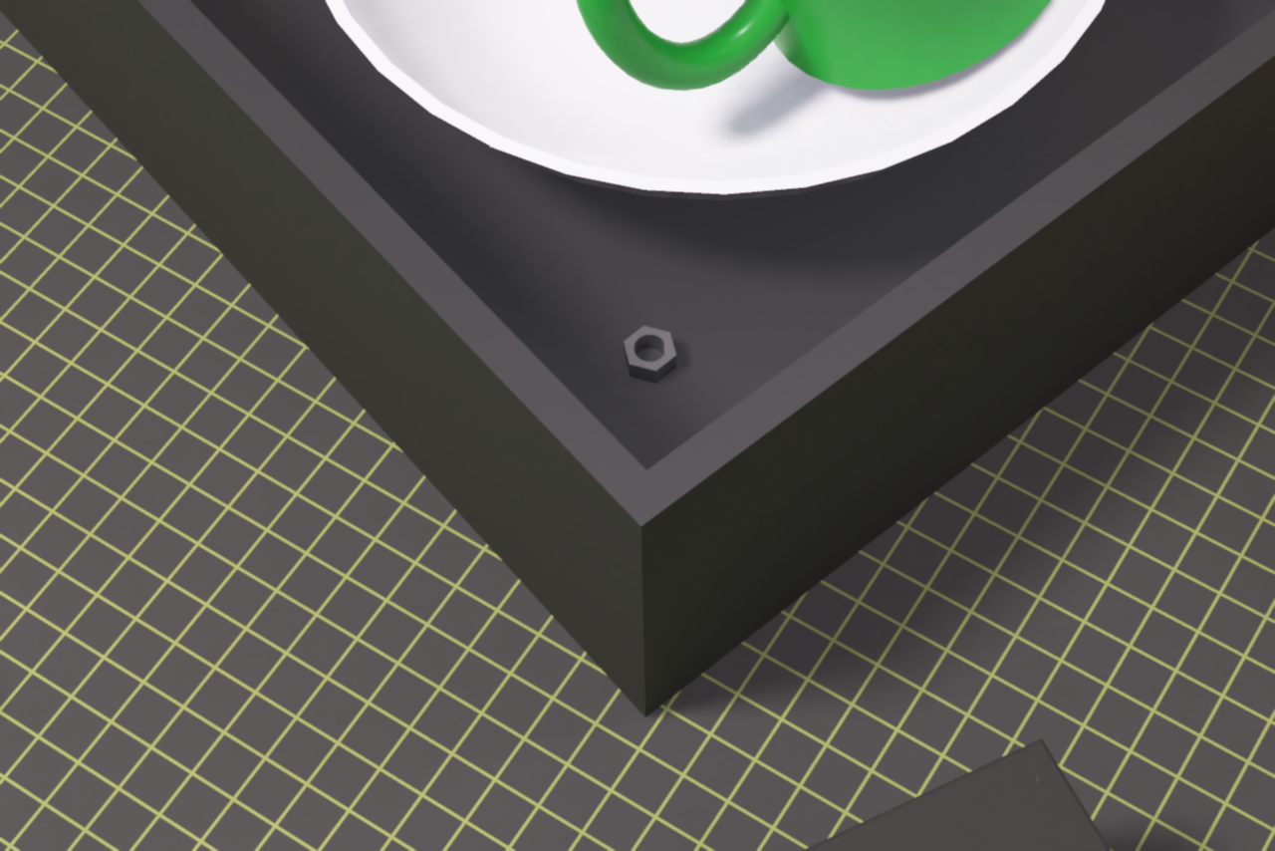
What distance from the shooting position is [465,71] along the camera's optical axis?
489 mm

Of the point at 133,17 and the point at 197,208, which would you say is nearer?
the point at 133,17

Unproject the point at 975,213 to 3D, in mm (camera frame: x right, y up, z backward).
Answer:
(71, 45, -486)

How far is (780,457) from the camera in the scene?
38.7 centimetres

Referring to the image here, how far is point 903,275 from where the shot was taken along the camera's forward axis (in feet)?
1.569

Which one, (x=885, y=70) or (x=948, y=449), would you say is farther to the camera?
(x=885, y=70)

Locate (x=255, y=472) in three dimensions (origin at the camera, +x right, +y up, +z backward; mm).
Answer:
(-76, -9, -459)

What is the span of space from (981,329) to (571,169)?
0.087 meters

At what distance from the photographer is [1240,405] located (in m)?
0.465

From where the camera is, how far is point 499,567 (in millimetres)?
448

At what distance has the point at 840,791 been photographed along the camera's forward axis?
423mm

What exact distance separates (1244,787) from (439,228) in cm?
19.7

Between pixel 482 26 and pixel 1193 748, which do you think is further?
pixel 482 26

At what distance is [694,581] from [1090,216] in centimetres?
9.5

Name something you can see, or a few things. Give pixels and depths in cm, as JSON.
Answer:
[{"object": "nut", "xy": [649, 342], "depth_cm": 46.8}]

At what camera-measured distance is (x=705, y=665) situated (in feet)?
1.423

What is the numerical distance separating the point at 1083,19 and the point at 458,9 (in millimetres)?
135

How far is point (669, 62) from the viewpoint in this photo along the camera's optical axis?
0.460 metres
